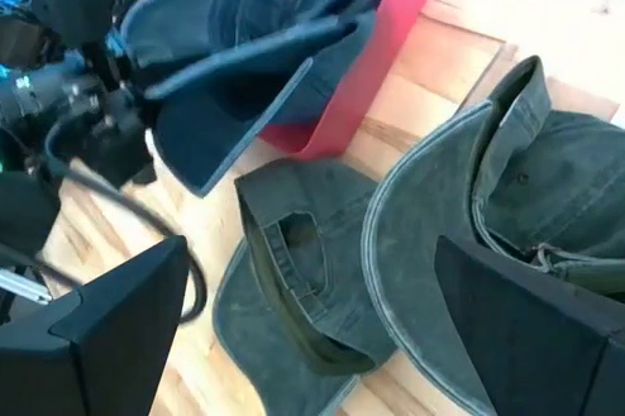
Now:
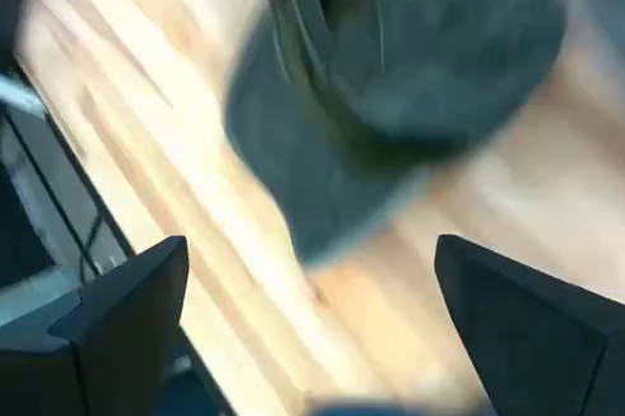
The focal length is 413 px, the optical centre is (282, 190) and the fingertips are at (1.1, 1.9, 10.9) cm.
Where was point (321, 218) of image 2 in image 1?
[292, 403]
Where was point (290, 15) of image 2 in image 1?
[261, 242]
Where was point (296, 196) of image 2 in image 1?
[270, 383]
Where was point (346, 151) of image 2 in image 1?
[308, 351]
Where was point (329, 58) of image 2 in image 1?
[290, 275]
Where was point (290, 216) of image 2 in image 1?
[265, 402]
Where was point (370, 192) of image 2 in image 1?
[323, 388]
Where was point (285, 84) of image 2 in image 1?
[258, 289]
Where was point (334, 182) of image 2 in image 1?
[300, 376]
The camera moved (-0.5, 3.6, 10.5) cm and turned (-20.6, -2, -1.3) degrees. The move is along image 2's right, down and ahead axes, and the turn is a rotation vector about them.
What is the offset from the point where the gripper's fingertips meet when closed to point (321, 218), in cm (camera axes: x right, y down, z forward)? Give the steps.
In image 1: (292, 403)
Lens distortion: small, but the point shifts too little to triangulate reliably
Depth by eye ≈ 30.8 cm
Right of the camera = (x - centre x) × depth / focal length = (321 - 282) × 30.8 / 413 = 2.9 cm
Down from the camera = (y - centre y) × depth / focal length = (218 - 190) × 30.8 / 413 = 2.1 cm
From the fingertips = (right, down, depth) - fingertips = (2.9, 2.1, 30.8) - (1.1, 1.9, 10.9) = (1.8, 0.2, 19.9) cm
Between the fingers? no
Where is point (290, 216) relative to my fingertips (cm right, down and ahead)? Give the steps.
In image 1: (265, 402)
Lens distortion: small, but the point shifts too little to triangulate reliably
Depth by eye ≈ 33.1 cm
Right of the camera = (x - centre x) × depth / focal length = (290 - 282) × 33.1 / 413 = 0.6 cm
Down from the camera = (y - centre y) × depth / focal length = (216 - 190) × 33.1 / 413 = 2.1 cm
From the fingertips = (right, down, depth) - fingertips = (0.6, 2.1, 33.1) - (1.1, 1.9, 10.9) = (-0.5, 0.2, 22.2) cm
Between the fingers? no
